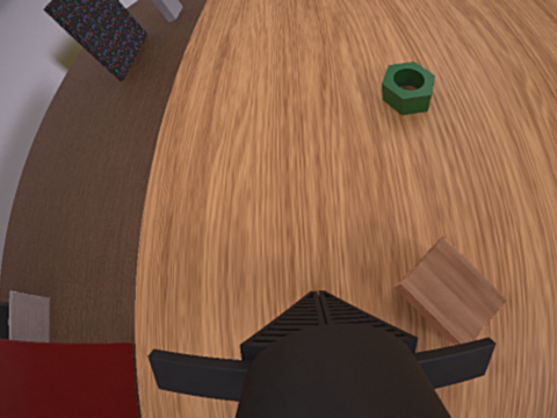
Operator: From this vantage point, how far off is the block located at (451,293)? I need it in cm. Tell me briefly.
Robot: Estimated at 11 cm.
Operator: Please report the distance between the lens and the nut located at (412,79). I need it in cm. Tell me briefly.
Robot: Roughly 19 cm from the viewpoint.
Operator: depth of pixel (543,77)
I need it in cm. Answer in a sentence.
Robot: The camera is 15 cm from pixel (543,77).
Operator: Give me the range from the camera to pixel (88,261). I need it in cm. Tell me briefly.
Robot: Depth: 147 cm.
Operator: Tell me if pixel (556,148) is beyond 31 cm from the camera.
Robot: no
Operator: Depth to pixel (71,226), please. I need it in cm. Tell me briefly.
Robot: Somewhere near 167 cm.
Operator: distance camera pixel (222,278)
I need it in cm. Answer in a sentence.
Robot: That's 20 cm.
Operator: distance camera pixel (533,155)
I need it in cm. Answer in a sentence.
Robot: I'd say 14 cm.
